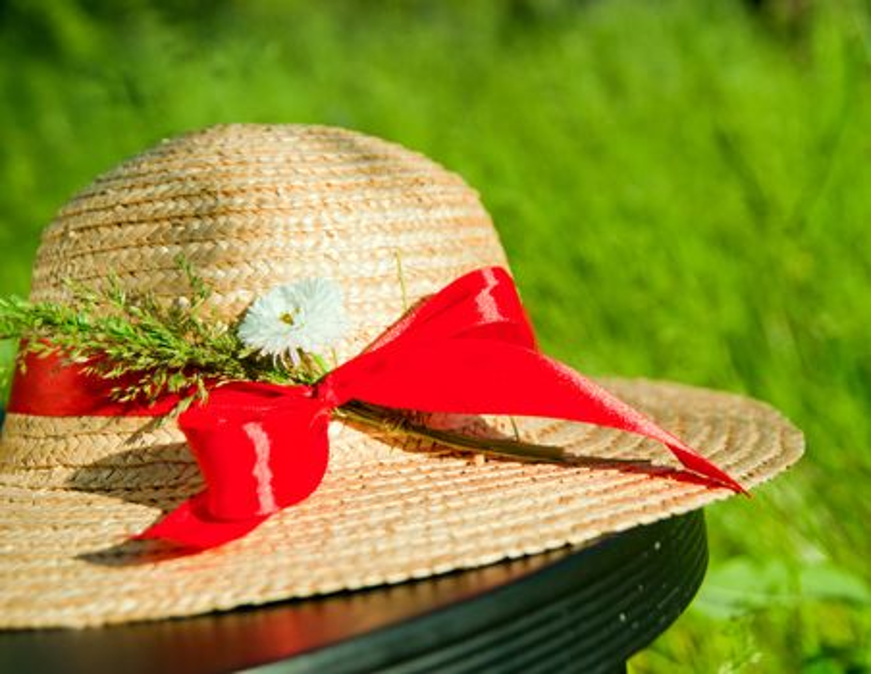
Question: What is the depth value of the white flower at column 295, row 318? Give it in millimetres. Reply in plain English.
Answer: The white flower at column 295, row 318 has a depth from the camera of 645 millimeters.

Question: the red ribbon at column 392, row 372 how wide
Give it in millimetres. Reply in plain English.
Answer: The red ribbon at column 392, row 372 has a width of 44 millimeters.

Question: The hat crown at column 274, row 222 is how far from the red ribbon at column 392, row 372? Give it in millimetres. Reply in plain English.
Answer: The 3D distance between the red ribbon at column 392, row 372 and the hat crown at column 274, row 222 comes to 79 millimeters.

